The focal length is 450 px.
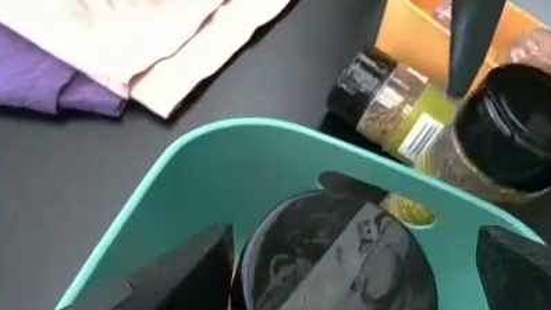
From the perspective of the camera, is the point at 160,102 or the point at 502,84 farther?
the point at 160,102

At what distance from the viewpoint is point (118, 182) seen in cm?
22.3

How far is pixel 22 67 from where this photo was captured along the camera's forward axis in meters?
0.240

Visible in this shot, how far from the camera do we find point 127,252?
13.6 cm

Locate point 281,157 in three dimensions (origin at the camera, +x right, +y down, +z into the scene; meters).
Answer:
(0.003, 0.001, 0.165)

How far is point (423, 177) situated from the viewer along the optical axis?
0.157 metres

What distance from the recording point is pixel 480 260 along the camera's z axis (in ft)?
0.310

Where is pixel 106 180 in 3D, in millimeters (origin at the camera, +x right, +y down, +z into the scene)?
(-81, 12, 223)

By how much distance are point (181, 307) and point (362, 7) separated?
0.305 m

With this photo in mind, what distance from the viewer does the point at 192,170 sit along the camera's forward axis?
15.4 centimetres

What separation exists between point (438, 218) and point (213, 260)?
4.16 inches

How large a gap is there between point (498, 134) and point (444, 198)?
29 millimetres

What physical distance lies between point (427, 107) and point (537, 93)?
7.4 cm

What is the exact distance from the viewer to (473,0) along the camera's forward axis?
0.150 metres

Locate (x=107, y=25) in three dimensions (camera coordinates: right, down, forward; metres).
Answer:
(-0.095, -0.074, 0.264)

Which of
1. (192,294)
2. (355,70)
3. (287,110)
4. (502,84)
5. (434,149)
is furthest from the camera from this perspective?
(287,110)

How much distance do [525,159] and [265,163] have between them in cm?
9.0

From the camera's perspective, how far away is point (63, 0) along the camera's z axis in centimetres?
26.8

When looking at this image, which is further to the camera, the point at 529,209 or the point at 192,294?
the point at 529,209

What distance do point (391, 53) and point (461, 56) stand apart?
122mm

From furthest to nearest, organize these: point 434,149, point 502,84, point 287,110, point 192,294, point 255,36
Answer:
point 255,36, point 287,110, point 434,149, point 502,84, point 192,294

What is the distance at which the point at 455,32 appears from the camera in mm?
155

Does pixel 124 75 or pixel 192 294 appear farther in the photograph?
pixel 124 75
